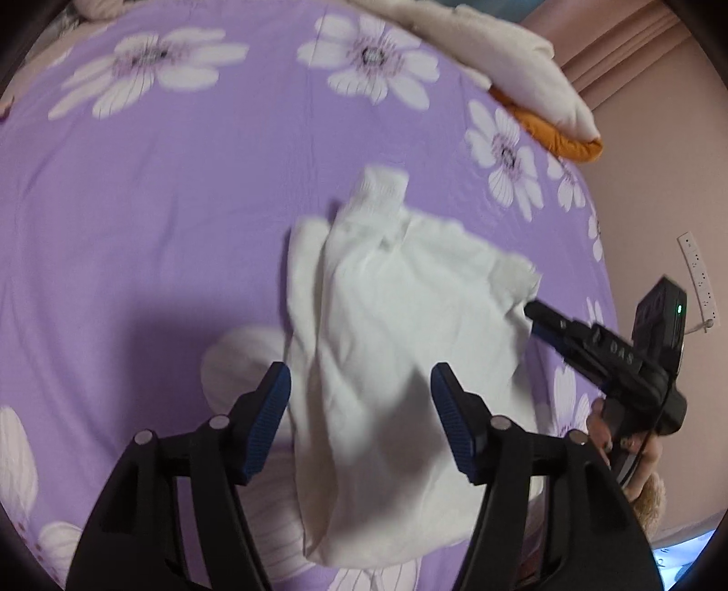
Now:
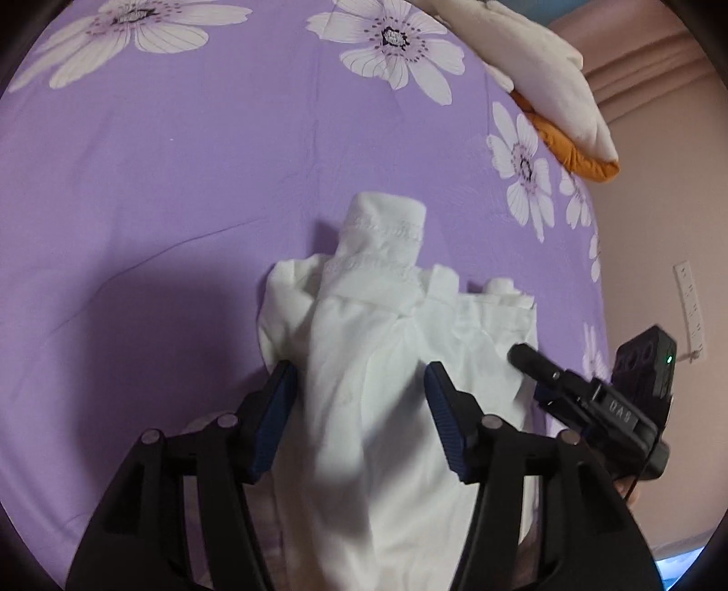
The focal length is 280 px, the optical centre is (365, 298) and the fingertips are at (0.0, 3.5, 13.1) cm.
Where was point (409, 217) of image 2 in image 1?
[395, 186]
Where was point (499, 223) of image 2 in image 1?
[483, 206]
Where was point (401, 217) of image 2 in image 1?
[390, 184]
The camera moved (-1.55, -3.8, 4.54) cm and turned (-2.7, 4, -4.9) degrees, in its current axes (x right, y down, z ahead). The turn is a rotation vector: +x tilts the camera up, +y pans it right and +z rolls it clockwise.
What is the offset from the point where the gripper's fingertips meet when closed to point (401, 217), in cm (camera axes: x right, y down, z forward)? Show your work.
Same point in image 1: (390, 184)
Lens distortion: too large to triangulate
Estimated depth ≈ 12.2 cm
Right of the camera ≈ 1.6 cm
Down from the camera ≈ -3.7 cm
From the fingertips = (right, down, depth) - fingertips = (1.6, -3.7, 12.2) - (0.0, 3.5, 13.1) = (1.6, -7.2, -0.9) cm
Between the fingers? no
